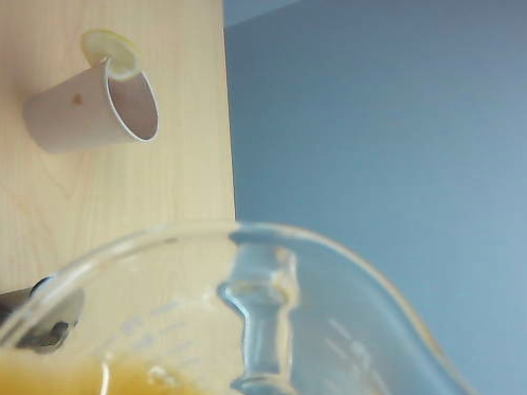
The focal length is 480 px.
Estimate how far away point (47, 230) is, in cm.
41.6
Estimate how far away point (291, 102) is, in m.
1.93
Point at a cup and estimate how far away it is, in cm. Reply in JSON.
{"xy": [93, 110], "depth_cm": 38.9}
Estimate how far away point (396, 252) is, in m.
1.57
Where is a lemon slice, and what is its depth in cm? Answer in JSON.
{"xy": [101, 45], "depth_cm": 38.3}
